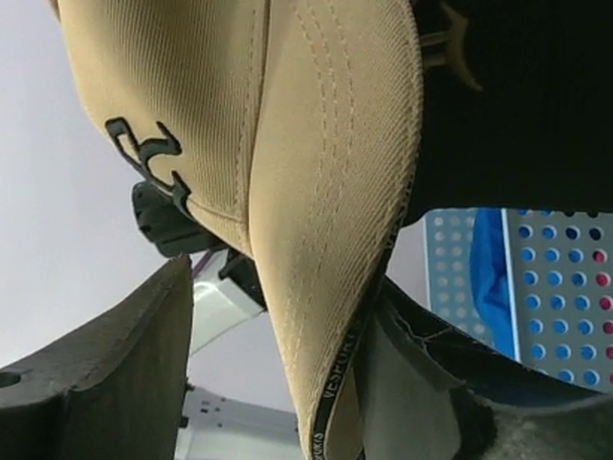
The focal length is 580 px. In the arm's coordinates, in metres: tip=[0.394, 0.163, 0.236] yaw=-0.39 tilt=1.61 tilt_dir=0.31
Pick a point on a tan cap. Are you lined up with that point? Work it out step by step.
Tan cap: at (231, 3)
Where the gripper would land, going straight down: right of the image
Error right in the image ≈ 0.071 m, after correcting for the viewing angle (in raw pixels, the point is left of the landing spot)
Error up in the image ≈ 0.009 m
Image right, in the arm's axes = (cos(yaw), sin(yaw)) = (cos(-0.39), sin(-0.39)) = (0.925, -0.380)
Image up, in the arm's axes = (-sin(yaw), cos(yaw)) = (0.380, 0.925)
Move = error right * image right + error up * image up = 0.071 * (0.925, -0.380) + 0.009 * (0.380, 0.925) = (0.069, -0.019) m
Goal = tip + move = (0.394, 0.163) + (0.069, -0.019) = (0.463, 0.144) m
Distance to move = sqrt(0.069^2 + (-0.019)^2) = 0.072 m
Lined up (within 0.02 m)? 0.072 >= 0.02, so no
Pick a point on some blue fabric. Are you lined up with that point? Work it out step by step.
Blue fabric: at (489, 265)
Where the gripper would land, going straight down: right of the image
Error right in the image ≈ -0.025 m
Error up in the image ≈ 0.294 m
Image right, in the arm's axes = (cos(yaw), sin(yaw)) = (cos(-0.39), sin(-0.39)) = (0.925, -0.380)
Image up, in the arm's axes = (-sin(yaw), cos(yaw)) = (0.380, 0.925)
Move = error right * image right + error up * image up = -0.025 * (0.925, -0.380) + 0.294 * (0.380, 0.925) = (0.089, 0.281) m
Goal = tip + move = (0.394, 0.163) + (0.089, 0.281) = (0.483, 0.444) m
Distance to move = sqrt(0.089^2 + 0.281^2) = 0.295 m
Lined up (within 0.02 m)? 0.295 >= 0.02, so no
